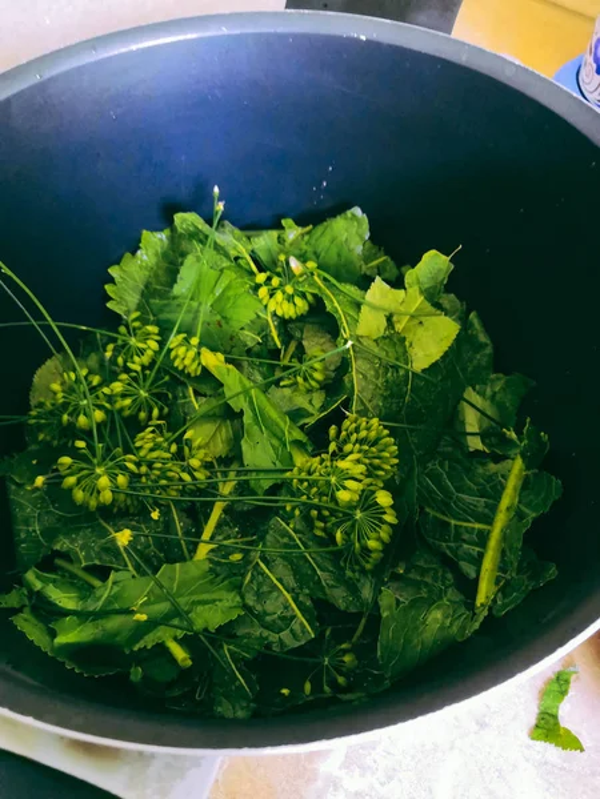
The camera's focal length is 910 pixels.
Checking: how far is the green stem located at (499, 533) from my camera right now in inches? Tell me briefly.
Answer:
Roughly 15.1 inches from the viewpoint.
Range to the thin stalk located at (254, 388) in inches? Answer in a sentence.
Answer:
Its depth is about 16.3 inches.
how far between the green stem located at (499, 533) and the thin stalk located at (254, 388)
I need it in inches. Tell me briefly.
Answer:
Looks like 4.9 inches.
Measure the straight-line distance from the leafy green vegetable located at (148, 609) to point (438, 504). I need it in inches. Tell me briefly.
Answer:
About 5.3 inches apart.
Tell me how far into the scene the leafy green vegetable located at (148, 609) sits, measured from the camera. I need it in inches. Answer in a sentence.
Answer:
I'd say 14.6 inches.
If you stretched a string from point (532, 326) straight to point (20, 80), how long would it be in inches? Tell me briefly.
Answer:
Straight line: 9.6 inches.
How far is point (20, 80) from me, looking through this camera in inches? Tell me briefly.
Answer:
14.6 inches from the camera.
